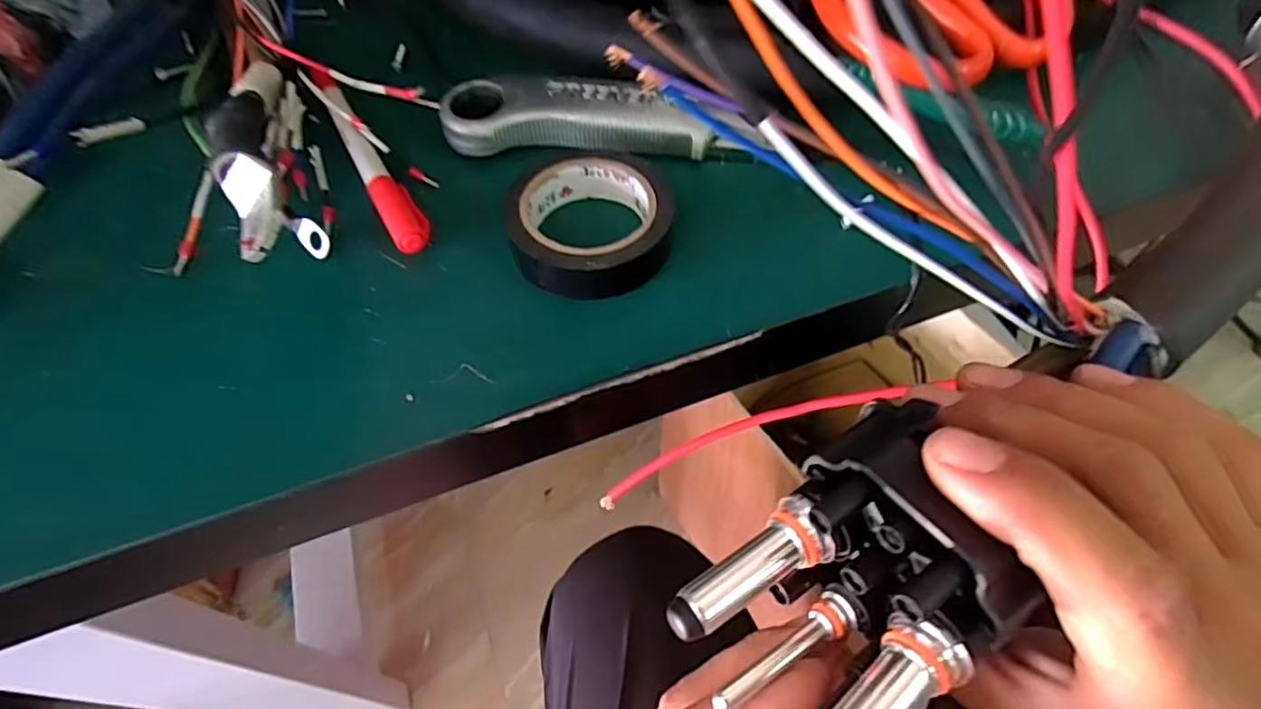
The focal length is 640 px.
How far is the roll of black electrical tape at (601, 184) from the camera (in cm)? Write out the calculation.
Edges: (505, 222), (673, 222)
True span parallel to the image plane ~ 6.6 cm
Apparent span = 673 - 505 = 168 px
Distance from the camera = focal length * true span / apparent span = 640 * 6.6 / 168 = 25.1 cm
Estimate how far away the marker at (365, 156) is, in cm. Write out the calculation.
Edges: (313, 71), (421, 251)
True span parallel to the image plane ~ 9.1 cm
Apparent span = sqrt((421 - 313)**2 + (251 - 71)**2) = 210 px
Distance from the camera = focal length * true span / apparent span = 640 * 9.1 / 210 = 27.7 cm
